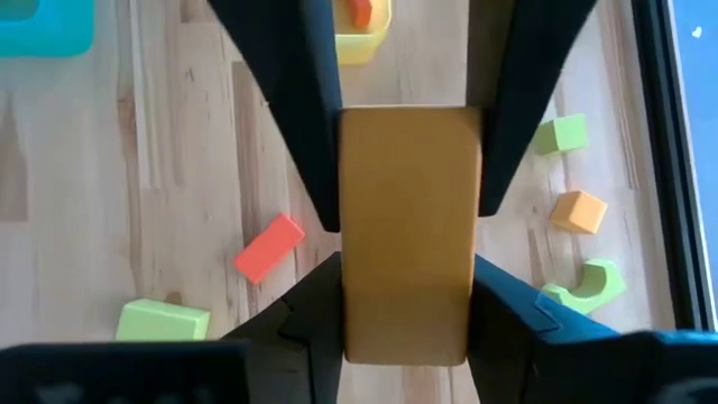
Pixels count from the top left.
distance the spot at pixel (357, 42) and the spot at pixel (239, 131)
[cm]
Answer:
13.3 cm.
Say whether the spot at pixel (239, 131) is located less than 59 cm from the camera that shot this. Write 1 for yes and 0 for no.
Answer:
1
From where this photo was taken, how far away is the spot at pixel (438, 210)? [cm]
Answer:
7.7 cm.
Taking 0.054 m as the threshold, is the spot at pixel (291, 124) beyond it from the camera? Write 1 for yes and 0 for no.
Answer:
1
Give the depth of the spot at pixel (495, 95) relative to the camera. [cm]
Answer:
6.7 cm.
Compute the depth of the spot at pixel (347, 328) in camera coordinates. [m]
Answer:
0.086 m.
